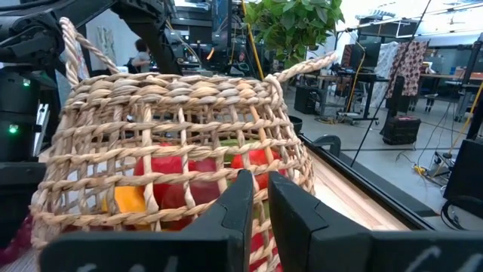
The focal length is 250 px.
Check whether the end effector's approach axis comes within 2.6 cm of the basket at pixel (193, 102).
Nope
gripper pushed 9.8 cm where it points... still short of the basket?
Nope
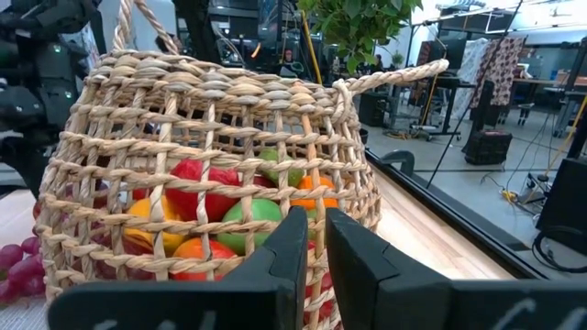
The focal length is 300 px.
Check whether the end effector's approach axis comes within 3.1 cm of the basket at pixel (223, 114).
Nope
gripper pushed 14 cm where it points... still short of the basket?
Nope
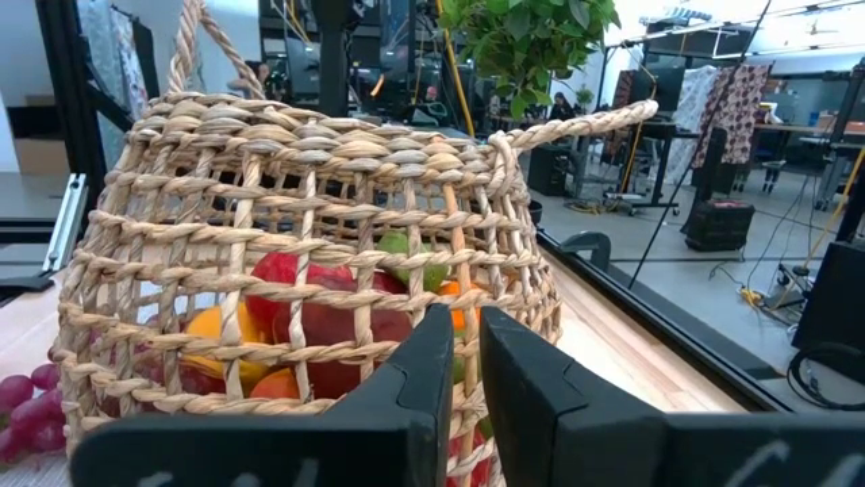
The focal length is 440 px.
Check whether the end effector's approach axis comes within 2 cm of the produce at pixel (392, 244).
Nope
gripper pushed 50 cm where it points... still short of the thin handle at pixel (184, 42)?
Nope
